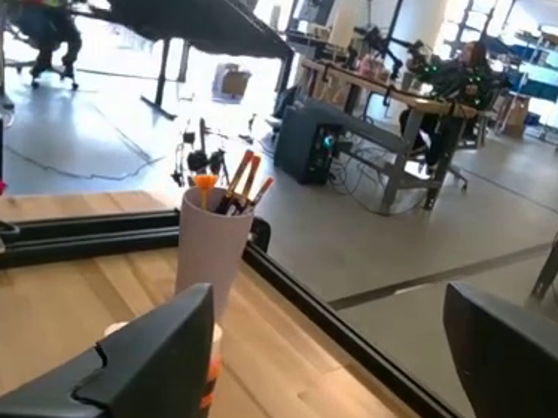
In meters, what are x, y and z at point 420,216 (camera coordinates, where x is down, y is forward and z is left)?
(0.055, 3.527, -1.043)

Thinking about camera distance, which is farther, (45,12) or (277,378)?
(45,12)

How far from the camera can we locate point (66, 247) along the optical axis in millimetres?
564

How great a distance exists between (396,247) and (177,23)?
9.137 feet

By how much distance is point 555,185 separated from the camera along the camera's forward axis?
193.99 inches

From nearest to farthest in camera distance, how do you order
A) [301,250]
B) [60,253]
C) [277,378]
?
1. [277,378]
2. [60,253]
3. [301,250]

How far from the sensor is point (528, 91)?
4.874 m

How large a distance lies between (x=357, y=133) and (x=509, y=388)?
3.450 metres

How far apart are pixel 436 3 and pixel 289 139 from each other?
1.980 metres

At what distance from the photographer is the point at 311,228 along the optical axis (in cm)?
291.3

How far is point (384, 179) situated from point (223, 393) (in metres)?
3.331

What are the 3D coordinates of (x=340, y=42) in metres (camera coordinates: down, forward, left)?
(-1.336, 3.905, -0.494)

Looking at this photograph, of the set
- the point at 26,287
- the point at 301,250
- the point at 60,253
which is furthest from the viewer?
the point at 301,250

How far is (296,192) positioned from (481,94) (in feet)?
4.795

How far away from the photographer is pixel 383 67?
11.238 ft

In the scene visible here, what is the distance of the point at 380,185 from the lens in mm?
3616

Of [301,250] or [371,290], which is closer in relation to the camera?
[371,290]

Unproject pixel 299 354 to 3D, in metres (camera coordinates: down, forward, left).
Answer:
(0.154, 0.506, -0.022)

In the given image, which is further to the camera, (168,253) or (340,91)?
(340,91)

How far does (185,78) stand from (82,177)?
2.503 meters

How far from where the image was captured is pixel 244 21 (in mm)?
270

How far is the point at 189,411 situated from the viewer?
0.286 ft

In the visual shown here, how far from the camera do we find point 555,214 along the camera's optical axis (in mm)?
4295
